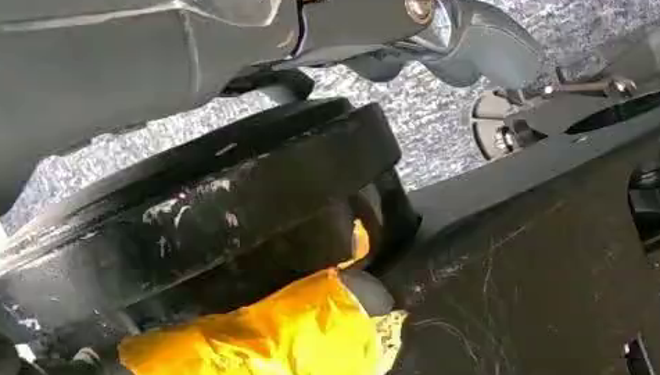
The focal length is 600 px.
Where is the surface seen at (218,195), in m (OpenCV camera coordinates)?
(-0.021, 0.002, 0.115)

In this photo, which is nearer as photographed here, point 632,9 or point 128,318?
point 128,318

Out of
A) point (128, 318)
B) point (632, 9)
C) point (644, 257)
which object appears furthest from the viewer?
point (632, 9)

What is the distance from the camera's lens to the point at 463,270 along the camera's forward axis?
5.19 inches

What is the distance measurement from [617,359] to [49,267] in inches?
5.45

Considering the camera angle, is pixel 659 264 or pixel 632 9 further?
pixel 632 9

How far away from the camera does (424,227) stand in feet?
0.478

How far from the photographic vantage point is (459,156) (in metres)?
0.655

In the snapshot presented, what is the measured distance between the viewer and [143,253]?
11.3cm

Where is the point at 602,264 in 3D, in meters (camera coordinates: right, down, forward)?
(0.073, 0.021, 0.152)

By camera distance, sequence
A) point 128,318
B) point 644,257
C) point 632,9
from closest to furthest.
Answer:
point 128,318 < point 644,257 < point 632,9

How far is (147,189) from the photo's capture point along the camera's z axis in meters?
0.120

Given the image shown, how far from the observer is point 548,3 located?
554 millimetres

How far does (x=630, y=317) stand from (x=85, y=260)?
13.6cm

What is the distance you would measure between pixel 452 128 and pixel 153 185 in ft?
1.831

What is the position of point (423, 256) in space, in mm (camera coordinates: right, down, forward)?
(21, 15, 131)

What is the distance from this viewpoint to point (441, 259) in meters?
0.131

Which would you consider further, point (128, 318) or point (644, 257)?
point (644, 257)

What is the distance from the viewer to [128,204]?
0.117 m

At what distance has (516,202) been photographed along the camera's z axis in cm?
14.3

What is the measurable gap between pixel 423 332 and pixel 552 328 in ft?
0.126

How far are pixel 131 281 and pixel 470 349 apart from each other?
0.240 feet
